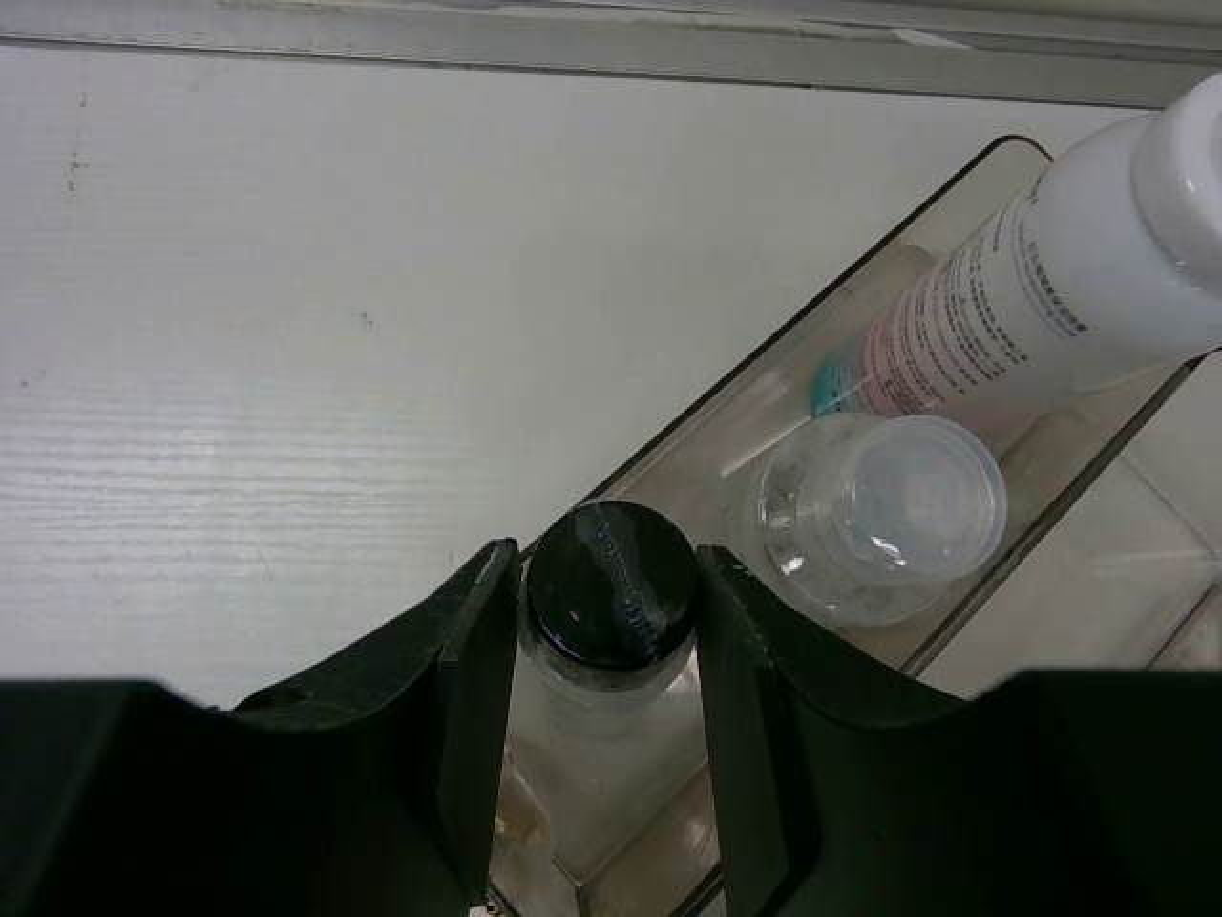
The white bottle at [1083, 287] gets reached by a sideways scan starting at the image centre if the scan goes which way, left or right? Right.
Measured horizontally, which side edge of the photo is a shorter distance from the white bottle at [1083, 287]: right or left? Right.
